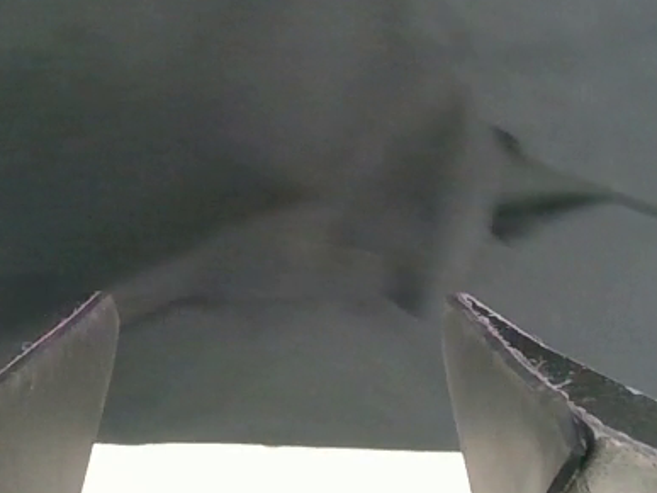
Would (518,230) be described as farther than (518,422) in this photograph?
Yes

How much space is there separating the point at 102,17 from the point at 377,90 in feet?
0.272

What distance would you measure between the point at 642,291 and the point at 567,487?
0.824ft

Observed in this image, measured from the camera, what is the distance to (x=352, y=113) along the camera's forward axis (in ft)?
0.654

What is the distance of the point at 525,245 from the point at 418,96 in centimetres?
8.2

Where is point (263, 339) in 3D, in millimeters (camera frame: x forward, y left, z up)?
(223, 22, -31)

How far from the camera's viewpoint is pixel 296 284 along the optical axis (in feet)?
0.719

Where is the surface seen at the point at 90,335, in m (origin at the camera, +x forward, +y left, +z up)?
(0.130, 0.047, -0.017)

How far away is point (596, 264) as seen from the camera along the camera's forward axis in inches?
11.01

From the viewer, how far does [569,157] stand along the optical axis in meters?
0.248

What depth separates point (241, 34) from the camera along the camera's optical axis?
0.174 meters

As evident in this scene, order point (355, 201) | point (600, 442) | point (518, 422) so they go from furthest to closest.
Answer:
point (355, 201) > point (518, 422) > point (600, 442)

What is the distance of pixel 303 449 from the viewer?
0.839 feet

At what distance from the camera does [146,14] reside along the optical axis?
161 millimetres

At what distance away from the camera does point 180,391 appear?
0.218 metres

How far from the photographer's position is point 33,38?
15.2cm

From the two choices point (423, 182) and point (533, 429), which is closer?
point (533, 429)

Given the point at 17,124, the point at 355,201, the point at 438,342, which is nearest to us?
the point at 17,124

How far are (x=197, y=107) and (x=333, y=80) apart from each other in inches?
1.62

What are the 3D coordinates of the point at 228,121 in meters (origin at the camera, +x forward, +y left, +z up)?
(0.183, 0.028, 0.035)

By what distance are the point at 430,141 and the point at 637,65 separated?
0.300 ft

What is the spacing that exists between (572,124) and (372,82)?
8.8 cm

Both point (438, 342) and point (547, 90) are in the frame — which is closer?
point (547, 90)
